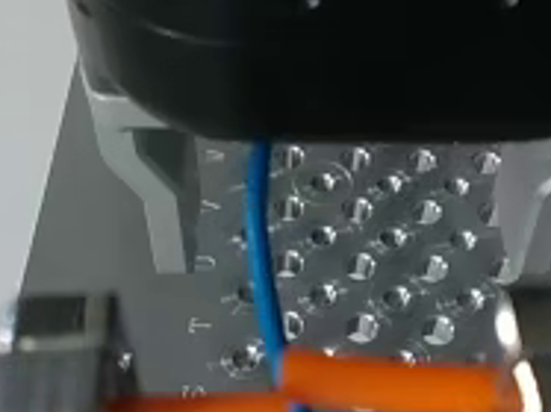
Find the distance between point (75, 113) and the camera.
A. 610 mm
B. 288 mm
B
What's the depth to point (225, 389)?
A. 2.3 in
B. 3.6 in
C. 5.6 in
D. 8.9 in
D
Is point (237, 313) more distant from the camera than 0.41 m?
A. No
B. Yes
A
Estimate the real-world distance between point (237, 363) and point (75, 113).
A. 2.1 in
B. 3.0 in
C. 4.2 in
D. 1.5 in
C
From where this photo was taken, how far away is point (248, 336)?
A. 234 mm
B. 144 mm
A
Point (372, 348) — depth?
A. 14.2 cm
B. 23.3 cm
B
